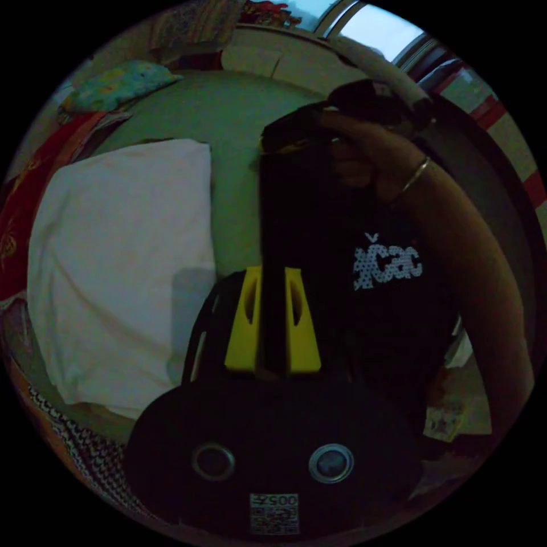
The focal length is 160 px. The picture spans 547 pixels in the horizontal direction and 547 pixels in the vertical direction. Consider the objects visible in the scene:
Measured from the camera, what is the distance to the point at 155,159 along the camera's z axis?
0.695ft

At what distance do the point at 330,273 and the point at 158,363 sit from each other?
1.306 ft

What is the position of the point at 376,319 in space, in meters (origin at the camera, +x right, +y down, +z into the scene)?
(0.309, 0.124, 0.424)

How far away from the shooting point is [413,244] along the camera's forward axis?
57.5cm

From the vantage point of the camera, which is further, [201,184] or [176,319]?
[201,184]

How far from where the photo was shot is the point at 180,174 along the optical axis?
0.782 feet

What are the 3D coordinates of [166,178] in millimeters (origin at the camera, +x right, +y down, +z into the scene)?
(-207, -189, 223)

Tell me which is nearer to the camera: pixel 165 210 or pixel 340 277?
pixel 165 210

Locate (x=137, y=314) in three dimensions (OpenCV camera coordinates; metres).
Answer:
(-0.200, 0.052, 0.174)

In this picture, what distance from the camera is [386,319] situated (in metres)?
0.436

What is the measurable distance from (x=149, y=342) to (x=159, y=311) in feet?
0.162

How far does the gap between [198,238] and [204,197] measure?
3.49 inches

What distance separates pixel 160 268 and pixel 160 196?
0.133 meters

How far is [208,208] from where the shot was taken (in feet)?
0.877

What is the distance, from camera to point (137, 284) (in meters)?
0.182

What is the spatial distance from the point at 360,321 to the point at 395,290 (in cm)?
20.5

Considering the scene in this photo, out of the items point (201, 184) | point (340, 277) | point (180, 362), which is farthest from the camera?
point (340, 277)

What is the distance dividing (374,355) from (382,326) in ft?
0.304

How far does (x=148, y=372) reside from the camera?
17.1 cm

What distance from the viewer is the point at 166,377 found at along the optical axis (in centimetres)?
18.1

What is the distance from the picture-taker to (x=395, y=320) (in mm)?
450

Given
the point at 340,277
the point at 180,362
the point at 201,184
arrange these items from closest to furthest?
1. the point at 180,362
2. the point at 201,184
3. the point at 340,277

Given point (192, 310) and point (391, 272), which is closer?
point (192, 310)
